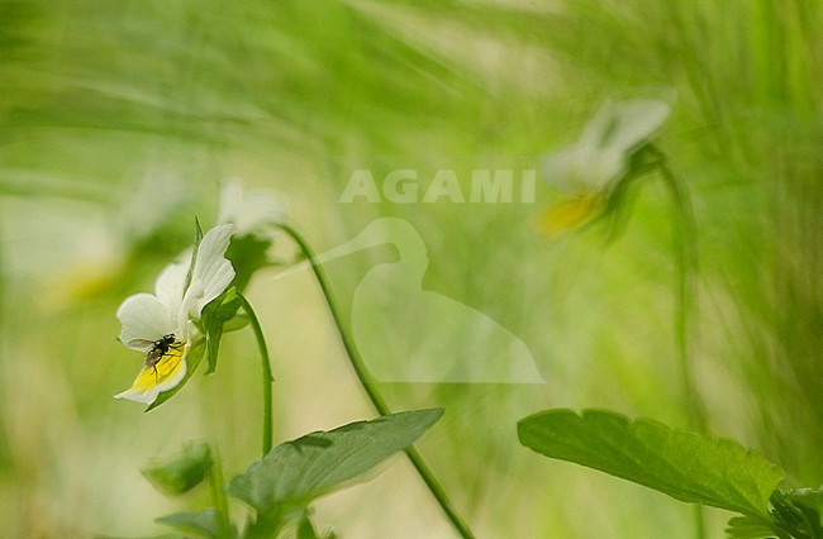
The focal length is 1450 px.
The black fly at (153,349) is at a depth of 12.0 centimetres.
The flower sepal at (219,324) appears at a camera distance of 11.4 centimetres.
